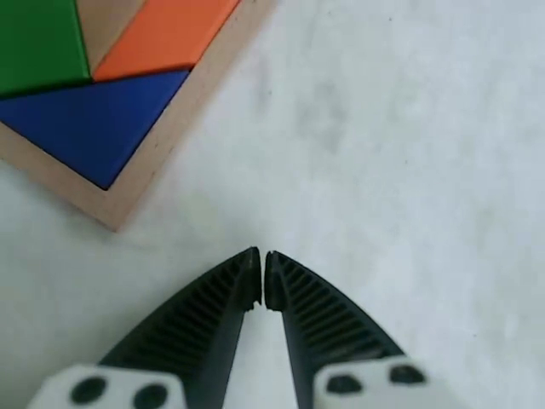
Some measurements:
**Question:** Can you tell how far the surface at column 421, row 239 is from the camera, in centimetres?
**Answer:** 16.1cm

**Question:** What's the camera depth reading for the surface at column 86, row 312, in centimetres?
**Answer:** 14.3cm

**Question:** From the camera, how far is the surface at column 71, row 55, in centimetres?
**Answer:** 13.7cm

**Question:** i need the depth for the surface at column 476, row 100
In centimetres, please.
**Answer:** 16.8cm

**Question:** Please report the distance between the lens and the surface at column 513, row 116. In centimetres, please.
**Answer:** 16.8cm

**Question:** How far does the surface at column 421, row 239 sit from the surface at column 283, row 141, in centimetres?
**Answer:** 7.0cm

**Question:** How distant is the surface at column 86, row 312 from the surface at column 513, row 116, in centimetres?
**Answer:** 19.1cm

